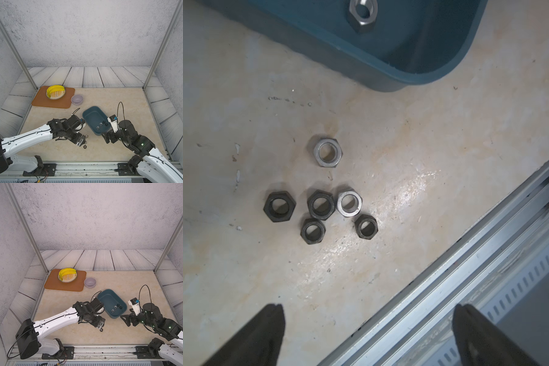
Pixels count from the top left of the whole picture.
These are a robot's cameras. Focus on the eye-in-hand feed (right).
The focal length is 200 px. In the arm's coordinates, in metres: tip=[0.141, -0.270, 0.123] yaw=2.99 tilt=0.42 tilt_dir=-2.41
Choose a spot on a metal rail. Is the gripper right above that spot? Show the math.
Metal rail: at (474, 263)
Going straight down, the gripper lands at: (331, 231)
Error right in the image ≈ 0.176 m
Error up in the image ≈ -0.053 m
Image right, in the arm's axes = (cos(yaw), sin(yaw)) = (cos(2.99), sin(2.99)) = (-0.989, 0.151)
Image up, in the arm's axes = (-sin(yaw), cos(yaw)) = (-0.151, -0.989)
Move = error right · image right + error up · image up = 0.176 · (-0.989, 0.151) + (-0.053) · (-0.151, -0.989) = (-0.166, 0.079) m
Target = tip + move = (0.141, -0.270) + (-0.166, 0.079) = (-0.025, -0.191) m
Length of the move = √((-0.166)² + 0.079²) = 0.184 m
Lined up (within 0.02 m)? 0.184 ≥ 0.02, so no
